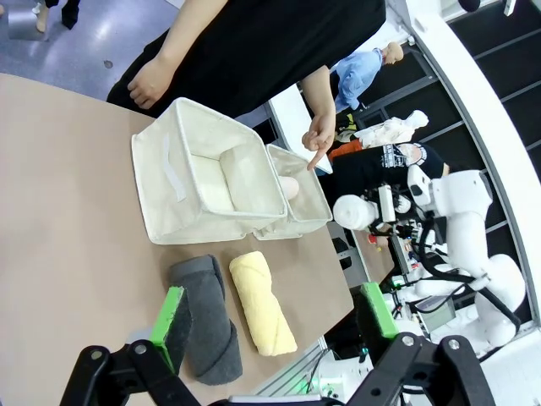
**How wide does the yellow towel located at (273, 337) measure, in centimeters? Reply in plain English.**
The true width of the yellow towel located at (273, 337) is 7.0 cm.

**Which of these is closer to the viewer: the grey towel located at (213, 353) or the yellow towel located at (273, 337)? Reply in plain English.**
Comparing how far the grey towel located at (213, 353) and the yellow towel located at (273, 337) are from the camera, the nearer is the grey towel.

